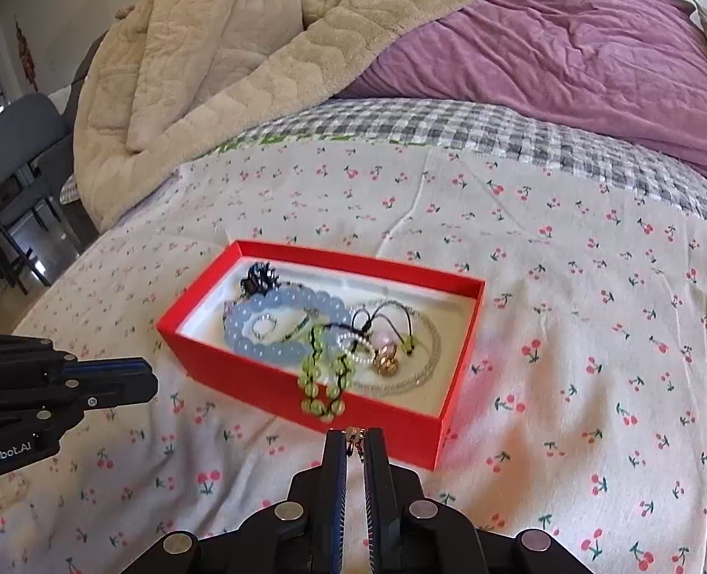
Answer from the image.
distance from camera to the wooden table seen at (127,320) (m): wooden table not found
the beige blanket seen at (237,52) depth value (m): 0.687
closer to camera (the spot at (354,356) vs the spot at (216,405)): spot at (354,356)
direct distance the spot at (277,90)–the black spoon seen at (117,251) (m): not in frame
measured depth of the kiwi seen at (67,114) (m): not in view
